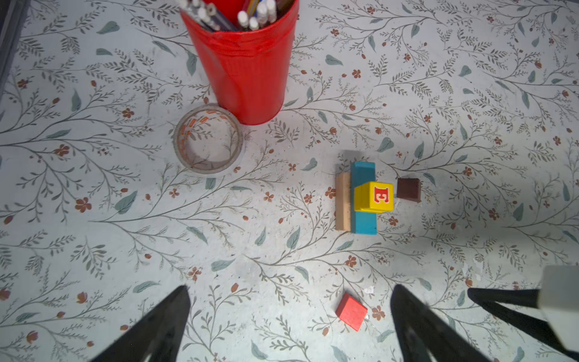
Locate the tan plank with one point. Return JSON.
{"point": [342, 201]}
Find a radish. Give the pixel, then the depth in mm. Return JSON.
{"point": null, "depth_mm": null}
